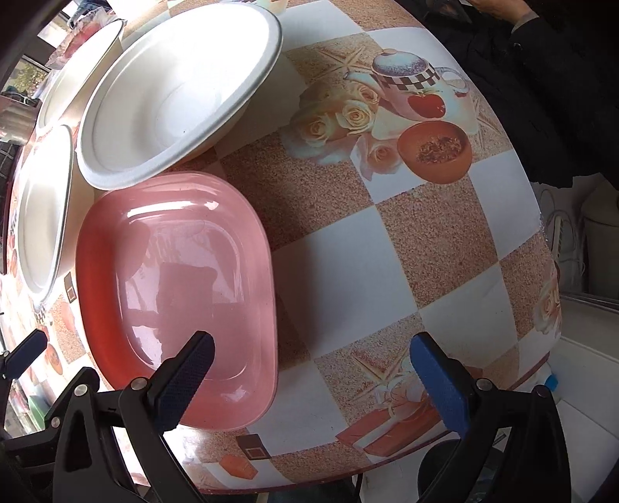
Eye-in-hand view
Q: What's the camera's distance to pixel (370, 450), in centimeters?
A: 16.6
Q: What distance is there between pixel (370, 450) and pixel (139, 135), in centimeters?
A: 37.6
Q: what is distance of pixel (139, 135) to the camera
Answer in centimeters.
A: 16.7
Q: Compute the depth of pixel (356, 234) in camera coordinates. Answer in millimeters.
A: 165
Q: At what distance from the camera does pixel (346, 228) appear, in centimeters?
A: 16.5
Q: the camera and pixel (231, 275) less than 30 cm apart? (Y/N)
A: Y.
